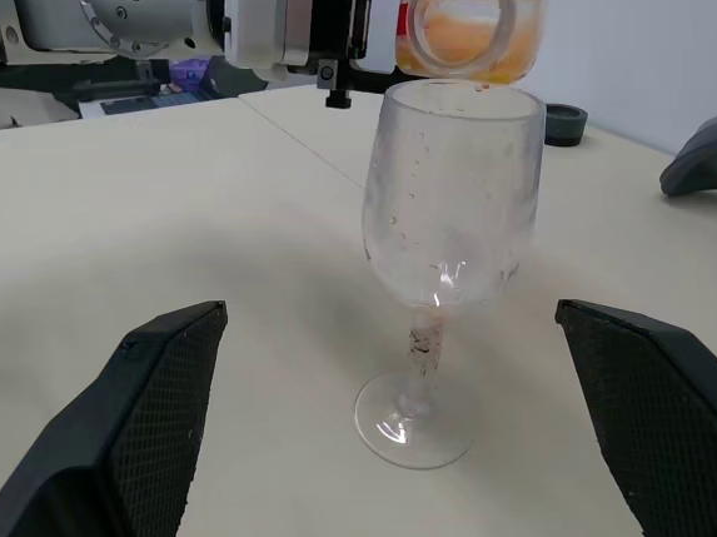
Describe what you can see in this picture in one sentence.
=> A clear stemmed glass stands on a pale table between two black gripper fingers, with part of a robot arm and a clear container with orange contents above it.
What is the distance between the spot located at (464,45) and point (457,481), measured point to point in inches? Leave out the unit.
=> 7.6
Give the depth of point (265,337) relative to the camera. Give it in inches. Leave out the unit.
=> 12.3
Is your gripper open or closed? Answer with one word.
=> Open
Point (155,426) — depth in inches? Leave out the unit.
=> 2.7
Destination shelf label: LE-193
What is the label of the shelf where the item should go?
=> Shelf LE-193
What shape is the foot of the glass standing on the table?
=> The foot of the glass is round and flat, like a disc.
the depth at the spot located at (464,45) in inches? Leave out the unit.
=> 7.5
